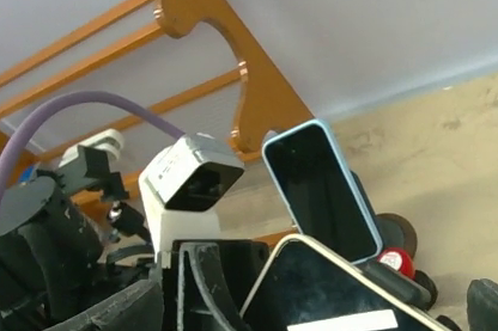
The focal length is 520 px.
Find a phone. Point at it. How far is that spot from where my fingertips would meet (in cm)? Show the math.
Where the fingertips would meet: pixel (314, 289), depth: about 15.0 cm
Phone: pixel (308, 169), depth: about 51.2 cm
Forward = object depth - fingertip depth = 51.2 - 15.0 = 36.2 cm
Right of the fingertips: about -1.0 cm
Down from the fingertips: about -8.2 cm
Straight-line distance = sqrt(forward^2 + right^2 + down^2) = sqrt(36.2^2 + (-1.0)^2 + (-8.2)^2) = 37.1 cm
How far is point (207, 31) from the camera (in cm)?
63.0
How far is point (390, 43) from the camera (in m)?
0.664
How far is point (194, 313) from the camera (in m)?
0.288
